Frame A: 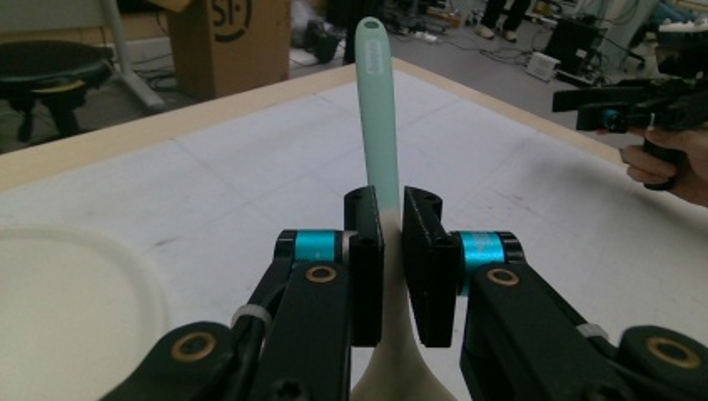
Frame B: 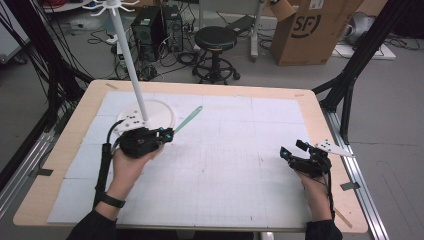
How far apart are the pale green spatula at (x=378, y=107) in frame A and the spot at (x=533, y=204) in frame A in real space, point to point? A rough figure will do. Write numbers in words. thirty-two centimetres
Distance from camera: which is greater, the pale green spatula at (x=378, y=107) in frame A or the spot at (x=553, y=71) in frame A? the spot at (x=553, y=71) in frame A
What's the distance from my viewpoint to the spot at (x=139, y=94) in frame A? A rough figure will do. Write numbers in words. one hundred sixty-one centimetres
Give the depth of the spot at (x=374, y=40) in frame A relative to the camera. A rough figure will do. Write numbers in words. thirteen centimetres
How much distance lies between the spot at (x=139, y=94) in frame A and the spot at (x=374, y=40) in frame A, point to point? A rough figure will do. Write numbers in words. one hundred eighty-two centimetres
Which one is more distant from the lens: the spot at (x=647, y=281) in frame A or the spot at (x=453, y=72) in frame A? the spot at (x=453, y=72) in frame A
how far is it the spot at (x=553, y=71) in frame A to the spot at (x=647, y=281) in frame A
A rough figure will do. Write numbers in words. two hundred sixty-eight centimetres
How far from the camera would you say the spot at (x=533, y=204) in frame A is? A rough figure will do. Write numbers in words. thirty-eight centimetres
